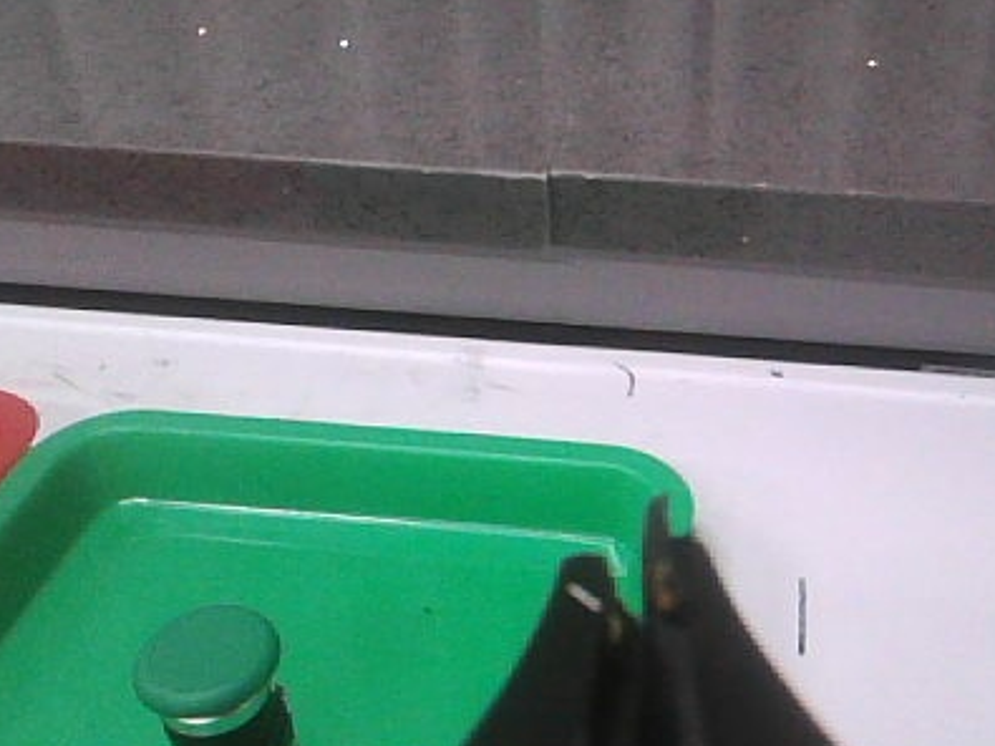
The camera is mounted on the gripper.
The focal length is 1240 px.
1. Is a finger opening of 0.02 m too small for the green button? Answer yes or no.
yes
2. Is it left or right that the green button needs to move in order to be horizontally centred in the image?
right
